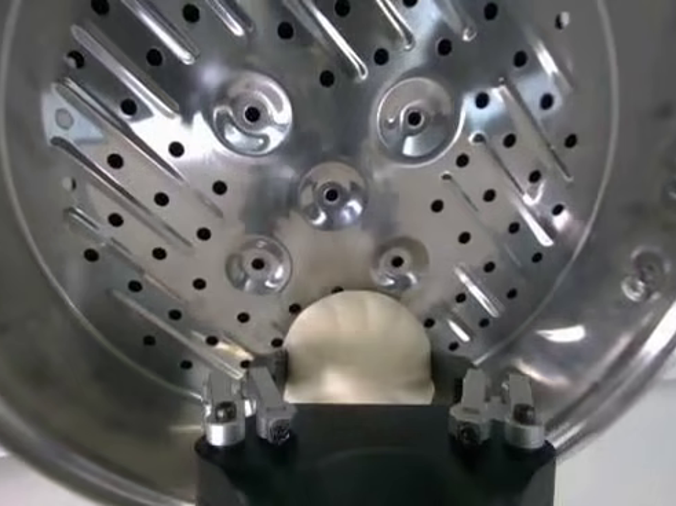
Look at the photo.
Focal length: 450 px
Between point column 584, row 146 and point column 432, row 25, how far is it, in metres? No need to be exact.
0.10 metres.

Are the camera and point column 558, row 410 less than 0.095 metres apart? Return a boolean.
False

How far away from the viewer does point column 584, row 146 sit, in metres? No need to be exact.
0.22 metres.

Compute the depth of point column 672, row 417 in camera coordinates. [metres] No need to be exact.
0.48 metres.

